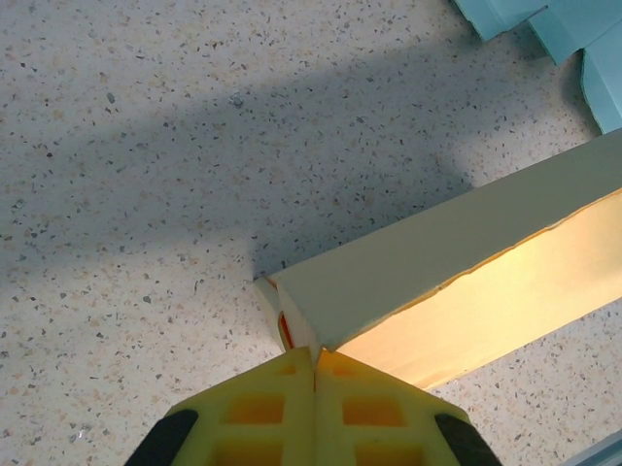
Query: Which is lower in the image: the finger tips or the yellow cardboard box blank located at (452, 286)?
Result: the finger tips
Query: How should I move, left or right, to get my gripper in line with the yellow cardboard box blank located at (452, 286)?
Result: right
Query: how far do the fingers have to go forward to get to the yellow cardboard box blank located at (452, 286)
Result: 17 millimetres
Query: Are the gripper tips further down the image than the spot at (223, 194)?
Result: yes
